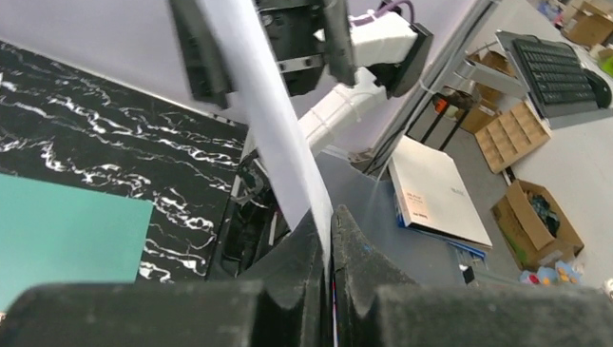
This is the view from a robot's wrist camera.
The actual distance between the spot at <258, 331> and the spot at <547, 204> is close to 2.815m.
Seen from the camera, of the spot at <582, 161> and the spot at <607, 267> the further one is the spot at <582, 161>.
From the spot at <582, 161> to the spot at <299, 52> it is 2.726m.
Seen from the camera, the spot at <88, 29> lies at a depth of 0.819m.
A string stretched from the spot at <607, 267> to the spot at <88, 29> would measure 2.516m.
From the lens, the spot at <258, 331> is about 0.037m away.
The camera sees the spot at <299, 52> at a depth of 0.307m.
